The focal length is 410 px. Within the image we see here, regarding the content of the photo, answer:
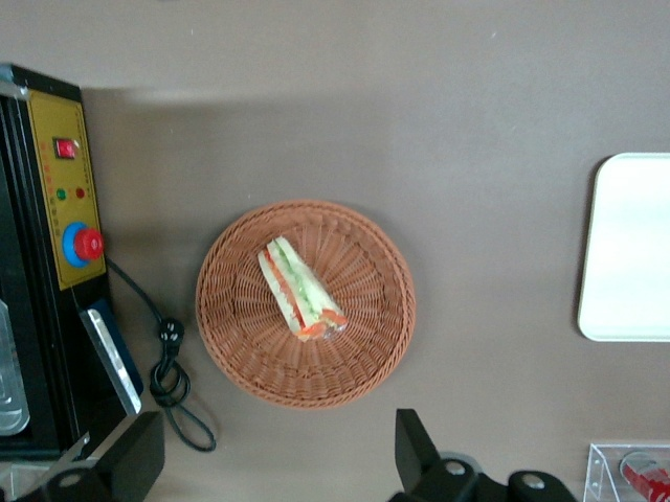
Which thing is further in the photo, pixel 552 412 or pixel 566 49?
pixel 552 412

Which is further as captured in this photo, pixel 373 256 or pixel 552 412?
pixel 552 412

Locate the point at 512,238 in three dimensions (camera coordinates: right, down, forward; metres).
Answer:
(0.246, -0.024, 0.570)

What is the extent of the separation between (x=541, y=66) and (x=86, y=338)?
0.69 metres

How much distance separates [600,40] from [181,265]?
0.64 meters

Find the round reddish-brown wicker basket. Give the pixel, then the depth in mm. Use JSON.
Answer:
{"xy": [246, 356], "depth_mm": 587}

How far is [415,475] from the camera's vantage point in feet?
0.38

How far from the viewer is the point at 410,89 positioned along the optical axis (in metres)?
0.54

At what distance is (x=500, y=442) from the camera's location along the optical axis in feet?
2.07

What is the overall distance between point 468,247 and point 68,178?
20.91 inches

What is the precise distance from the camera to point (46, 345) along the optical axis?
0.46 metres

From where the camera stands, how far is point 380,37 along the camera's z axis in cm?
52.4

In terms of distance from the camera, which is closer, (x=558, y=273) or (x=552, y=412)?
(x=558, y=273)

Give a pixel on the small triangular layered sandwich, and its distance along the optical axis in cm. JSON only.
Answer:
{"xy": [300, 288], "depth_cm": 49.3}

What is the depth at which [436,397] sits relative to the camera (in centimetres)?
62.0

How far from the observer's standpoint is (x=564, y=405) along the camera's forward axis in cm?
61.6

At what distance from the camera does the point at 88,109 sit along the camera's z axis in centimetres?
55.0

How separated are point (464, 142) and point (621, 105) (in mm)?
208

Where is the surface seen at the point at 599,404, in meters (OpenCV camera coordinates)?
(0.398, 0.226, 0.614)
